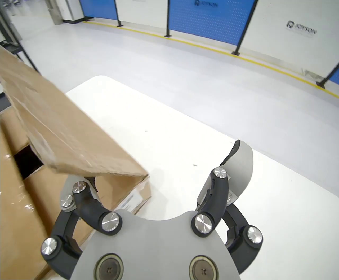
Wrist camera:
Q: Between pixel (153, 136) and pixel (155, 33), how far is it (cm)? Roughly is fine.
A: 320 cm
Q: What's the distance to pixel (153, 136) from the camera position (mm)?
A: 394 mm
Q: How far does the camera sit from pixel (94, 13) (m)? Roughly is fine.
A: 3.09 m
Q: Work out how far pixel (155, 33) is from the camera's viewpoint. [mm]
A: 2676 mm
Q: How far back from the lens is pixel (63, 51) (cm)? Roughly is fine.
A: 221 cm
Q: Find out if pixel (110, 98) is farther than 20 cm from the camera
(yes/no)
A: yes
